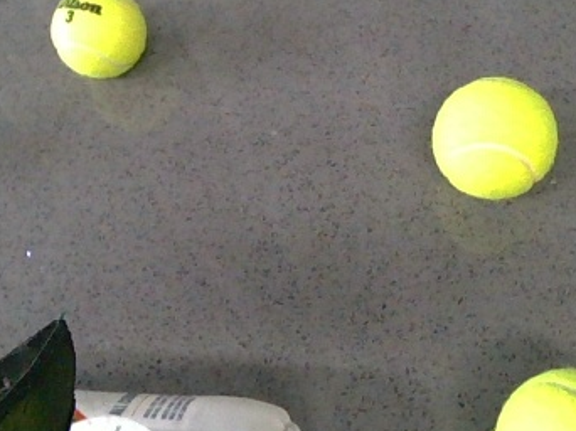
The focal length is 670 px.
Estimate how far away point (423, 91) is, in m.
0.448
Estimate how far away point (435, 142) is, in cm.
37.6
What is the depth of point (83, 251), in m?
0.435
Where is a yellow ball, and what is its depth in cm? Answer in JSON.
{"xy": [96, 24], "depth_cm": 47.3}
